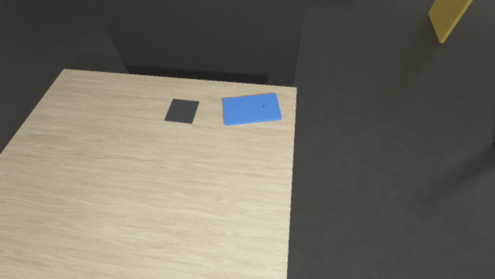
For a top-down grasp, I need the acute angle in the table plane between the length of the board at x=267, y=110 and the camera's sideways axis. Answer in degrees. 6°
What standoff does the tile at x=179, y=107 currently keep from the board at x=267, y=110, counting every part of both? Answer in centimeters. 8.5 cm
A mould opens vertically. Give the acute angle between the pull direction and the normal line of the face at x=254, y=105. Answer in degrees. 0°
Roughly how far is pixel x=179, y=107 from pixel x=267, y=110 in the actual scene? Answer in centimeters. 31.0 cm
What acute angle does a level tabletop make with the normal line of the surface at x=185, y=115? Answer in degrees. 90°
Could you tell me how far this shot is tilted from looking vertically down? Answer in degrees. 33°
